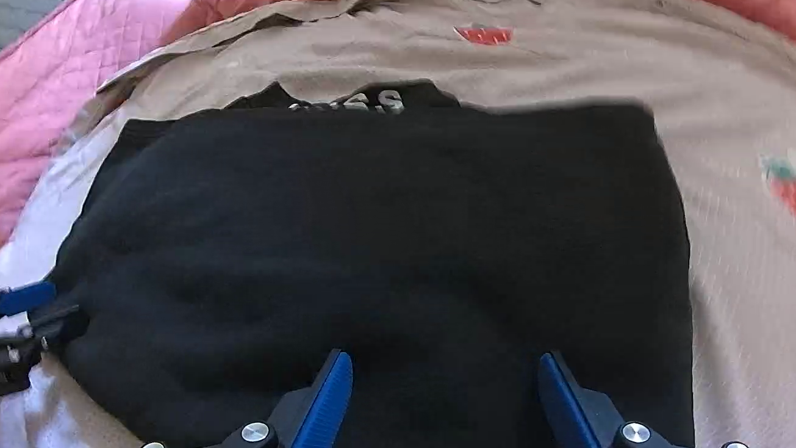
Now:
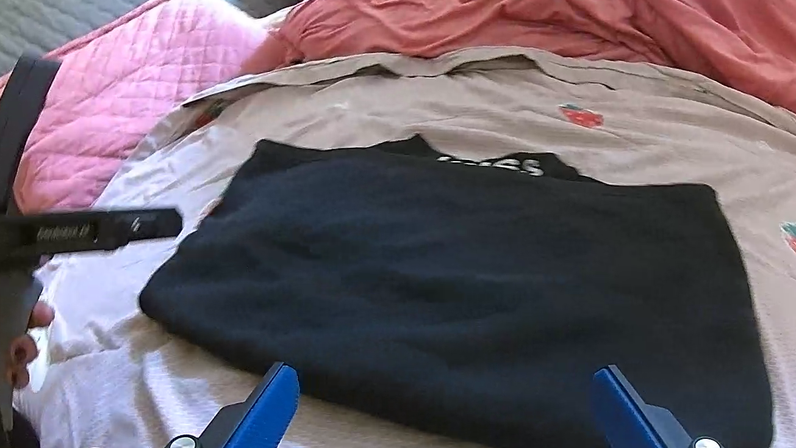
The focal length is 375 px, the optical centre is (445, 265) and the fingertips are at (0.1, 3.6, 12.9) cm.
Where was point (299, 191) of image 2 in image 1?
[154, 174]
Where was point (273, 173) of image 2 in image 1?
[131, 157]
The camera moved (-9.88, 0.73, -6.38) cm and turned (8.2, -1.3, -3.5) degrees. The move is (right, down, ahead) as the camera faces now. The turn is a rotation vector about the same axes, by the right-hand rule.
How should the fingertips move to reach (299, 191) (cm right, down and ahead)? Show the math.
Same point in image 1: (154, 174)
Lens distortion: too large to triangulate
Depth ~ 27.5 cm
Right of the camera ~ -11.4 cm
Down from the camera ~ -5.8 cm
From the fingertips = (right, down, depth) - fingertips = (-11.4, -5.8, 27.5) - (0.1, 3.6, 12.9) = (-11.5, -9.4, 14.6) cm
If I closed now, would that point be between the fingertips? no
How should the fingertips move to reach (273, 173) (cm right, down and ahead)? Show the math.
Same point in image 1: (131, 157)
Lens distortion: too large to triangulate
Depth ~ 31.0 cm
Right of the camera ~ -15.7 cm
Down from the camera ~ -8.4 cm
From the fingertips = (right, down, depth) - fingertips = (-15.7, -8.4, 31.0) - (0.1, 3.6, 12.9) = (-15.8, -12.0, 18.1) cm
If I closed now, would that point be between the fingertips? no
